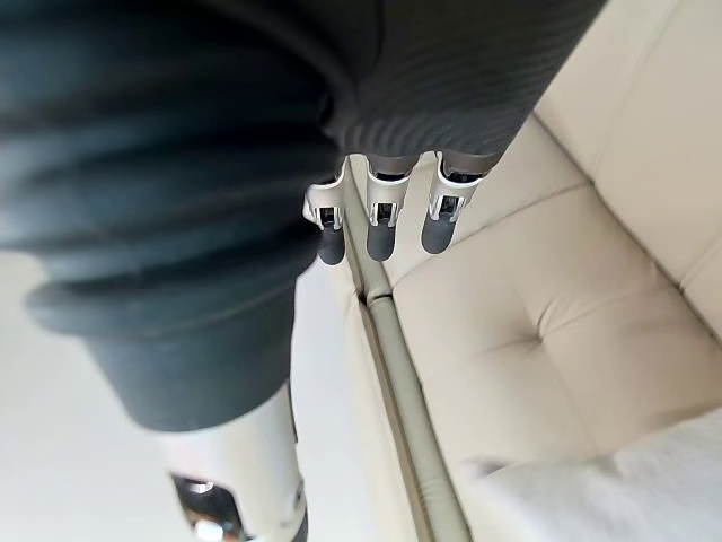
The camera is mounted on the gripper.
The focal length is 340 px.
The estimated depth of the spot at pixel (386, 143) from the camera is 8.3 cm.
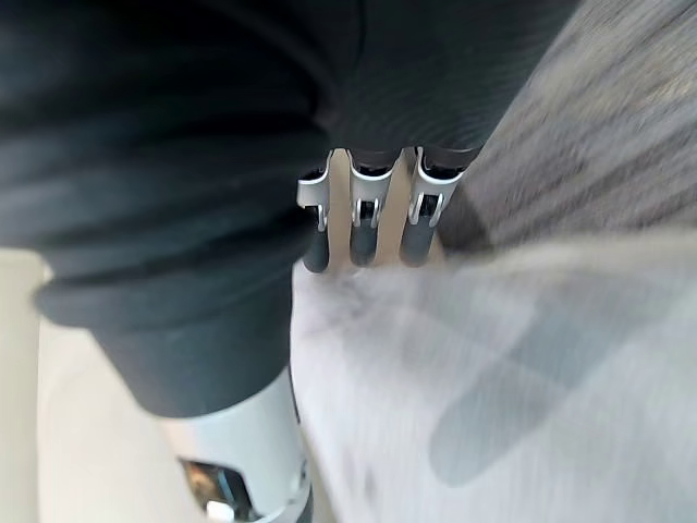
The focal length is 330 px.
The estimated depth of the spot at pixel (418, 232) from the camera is 15.0 cm.
